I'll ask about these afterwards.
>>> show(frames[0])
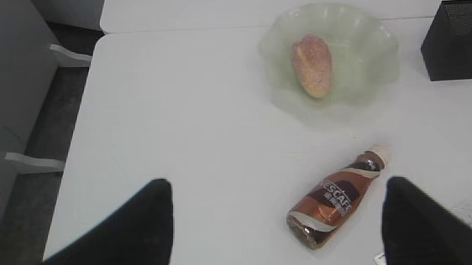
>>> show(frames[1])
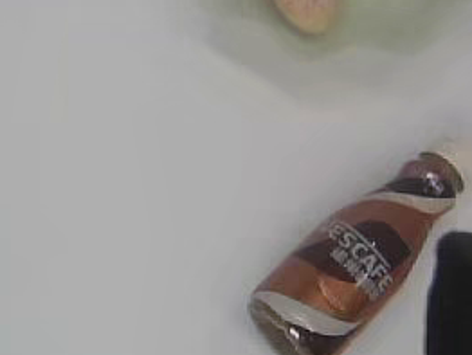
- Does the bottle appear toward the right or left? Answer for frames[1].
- Right
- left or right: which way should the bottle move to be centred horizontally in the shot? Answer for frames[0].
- Left
